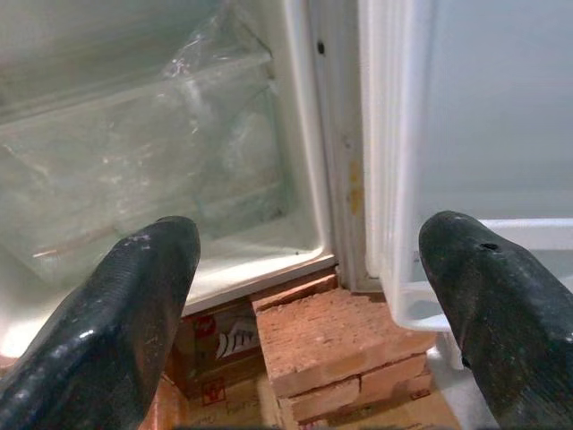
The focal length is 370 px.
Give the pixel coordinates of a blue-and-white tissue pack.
There isn't a blue-and-white tissue pack in this view.
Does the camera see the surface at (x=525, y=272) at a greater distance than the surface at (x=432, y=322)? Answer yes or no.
no
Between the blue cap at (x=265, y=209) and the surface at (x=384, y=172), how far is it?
I can't tell, because I don't see any blue cap.
